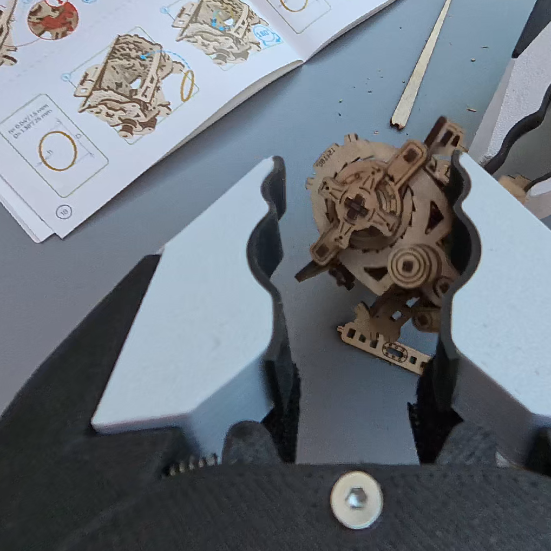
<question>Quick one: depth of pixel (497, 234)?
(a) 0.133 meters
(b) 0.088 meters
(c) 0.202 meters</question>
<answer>(b)</answer>
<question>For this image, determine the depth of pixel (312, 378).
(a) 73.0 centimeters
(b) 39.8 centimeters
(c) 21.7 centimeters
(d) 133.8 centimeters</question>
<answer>(c)</answer>
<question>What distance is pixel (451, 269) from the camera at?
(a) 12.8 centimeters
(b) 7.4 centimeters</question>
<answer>(a)</answer>
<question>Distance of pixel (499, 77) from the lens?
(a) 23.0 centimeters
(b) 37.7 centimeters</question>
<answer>(a)</answer>
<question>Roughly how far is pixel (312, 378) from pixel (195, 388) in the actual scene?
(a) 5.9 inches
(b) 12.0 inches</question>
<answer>(a)</answer>
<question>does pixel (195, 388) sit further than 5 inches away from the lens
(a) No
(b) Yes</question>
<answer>(a)</answer>
